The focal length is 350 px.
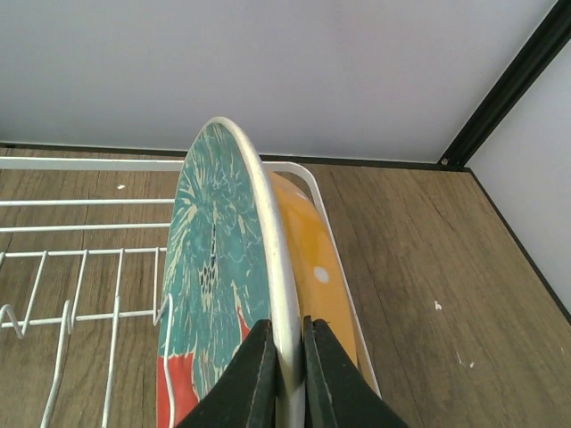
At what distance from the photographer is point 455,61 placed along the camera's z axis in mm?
461

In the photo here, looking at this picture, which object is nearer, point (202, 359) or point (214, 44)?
point (202, 359)

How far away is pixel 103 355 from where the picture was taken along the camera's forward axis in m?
0.274

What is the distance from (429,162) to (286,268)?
1.958ft

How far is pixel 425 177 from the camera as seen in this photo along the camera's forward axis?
50.7cm

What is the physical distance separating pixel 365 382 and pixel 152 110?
0.452 metres

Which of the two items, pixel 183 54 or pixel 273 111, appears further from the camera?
pixel 273 111

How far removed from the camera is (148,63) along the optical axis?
0.395 meters

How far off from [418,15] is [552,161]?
10.16 inches

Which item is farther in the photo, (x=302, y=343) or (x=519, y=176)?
(x=519, y=176)

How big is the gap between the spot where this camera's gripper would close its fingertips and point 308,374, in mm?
21

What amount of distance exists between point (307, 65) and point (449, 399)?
0.391 m

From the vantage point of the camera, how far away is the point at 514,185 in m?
0.503

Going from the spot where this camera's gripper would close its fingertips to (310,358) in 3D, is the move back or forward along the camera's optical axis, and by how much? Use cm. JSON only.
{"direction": "back", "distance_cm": 2.2}

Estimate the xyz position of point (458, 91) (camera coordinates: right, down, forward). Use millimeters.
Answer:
(253, -178, 500)

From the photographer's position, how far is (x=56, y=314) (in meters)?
0.285

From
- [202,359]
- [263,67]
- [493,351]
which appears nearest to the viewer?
[202,359]

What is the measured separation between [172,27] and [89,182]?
0.189 m

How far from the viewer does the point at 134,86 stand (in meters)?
0.414

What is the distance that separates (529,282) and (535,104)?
0.241m

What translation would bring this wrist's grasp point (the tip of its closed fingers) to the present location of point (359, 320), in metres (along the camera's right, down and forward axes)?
(0.073, 0.070, 0.246)

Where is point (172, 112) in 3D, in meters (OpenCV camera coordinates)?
(-0.144, -0.131, 0.449)

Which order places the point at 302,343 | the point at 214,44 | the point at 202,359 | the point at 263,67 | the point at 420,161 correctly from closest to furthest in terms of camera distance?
the point at 302,343 → the point at 202,359 → the point at 214,44 → the point at 263,67 → the point at 420,161

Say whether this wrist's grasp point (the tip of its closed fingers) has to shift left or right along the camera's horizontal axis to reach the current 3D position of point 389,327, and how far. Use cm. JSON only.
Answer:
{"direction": "right", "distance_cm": 10.3}

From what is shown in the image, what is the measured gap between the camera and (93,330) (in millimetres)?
283

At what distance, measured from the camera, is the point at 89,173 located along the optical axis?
0.383 metres

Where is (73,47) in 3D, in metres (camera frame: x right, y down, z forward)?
(-0.225, -0.178, 0.369)
